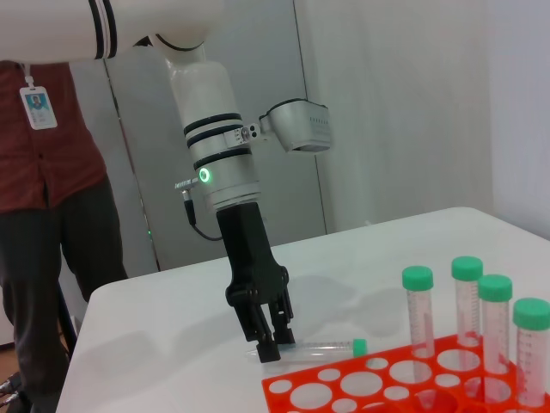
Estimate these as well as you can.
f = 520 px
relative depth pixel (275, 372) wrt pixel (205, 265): -33.4 cm
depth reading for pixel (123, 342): 68.1 cm
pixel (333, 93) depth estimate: 154.5 cm
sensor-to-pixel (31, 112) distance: 115.4 cm
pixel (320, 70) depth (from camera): 160.3 cm
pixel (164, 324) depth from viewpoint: 70.8 cm
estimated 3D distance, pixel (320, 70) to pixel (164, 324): 110.3 cm
